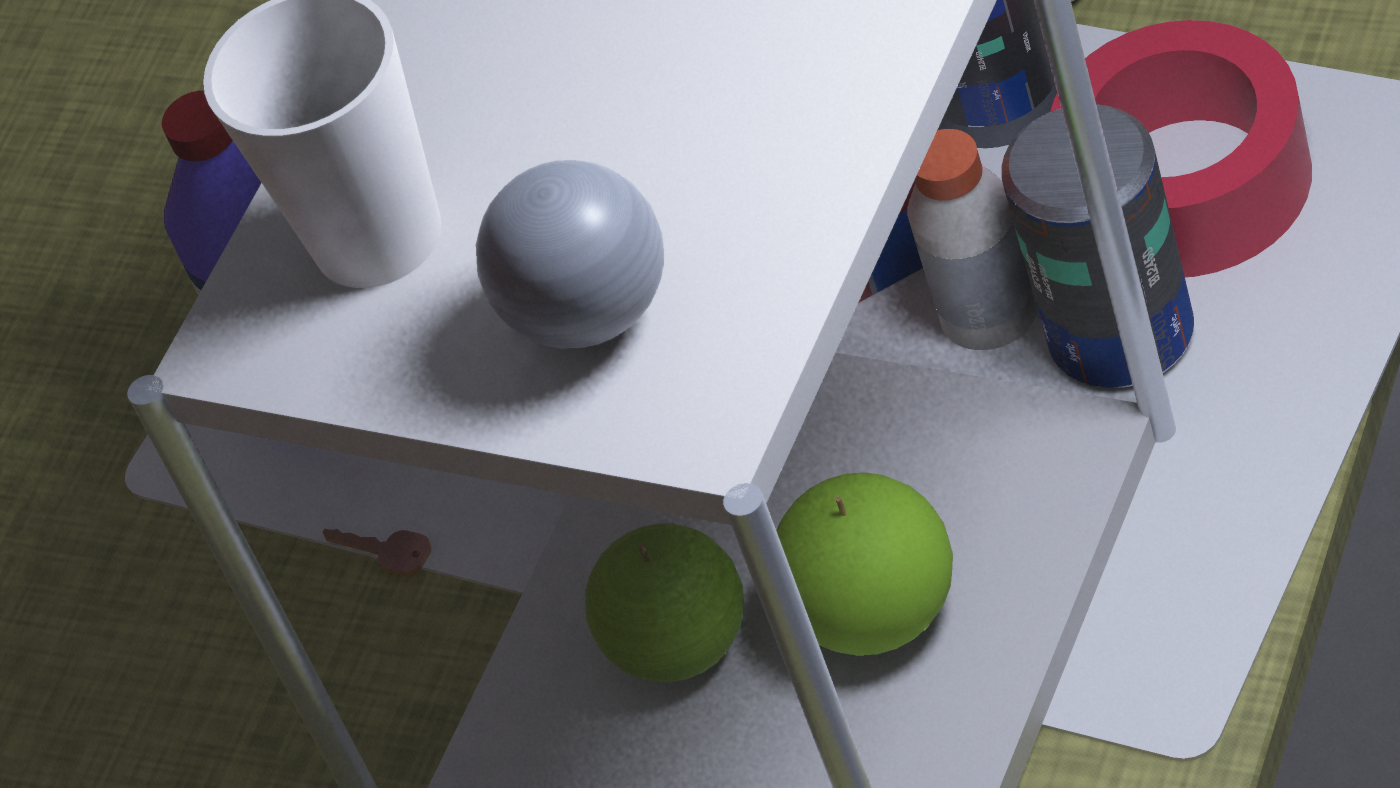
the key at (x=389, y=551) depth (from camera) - 1.94 metres
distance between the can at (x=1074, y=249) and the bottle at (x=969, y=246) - 0.07 metres
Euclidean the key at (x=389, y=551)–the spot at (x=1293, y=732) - 1.10 metres
